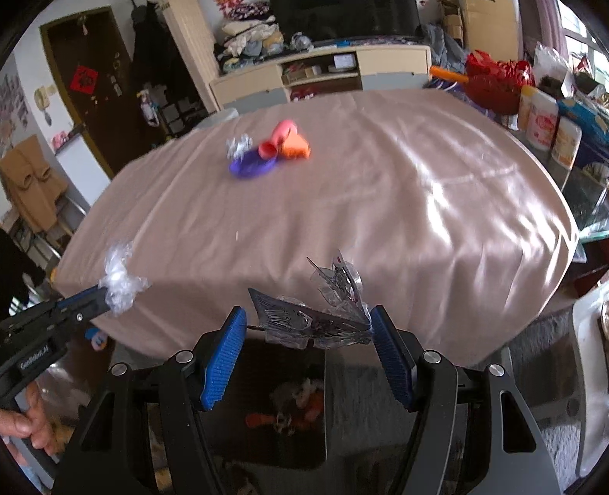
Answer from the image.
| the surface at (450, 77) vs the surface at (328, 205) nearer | The surface at (328, 205) |
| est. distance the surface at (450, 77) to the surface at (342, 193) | 17 in |
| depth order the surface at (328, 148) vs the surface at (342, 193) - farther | The surface at (328, 148) |
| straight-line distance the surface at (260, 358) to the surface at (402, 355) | 19 in |
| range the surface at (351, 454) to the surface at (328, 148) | 22 in |
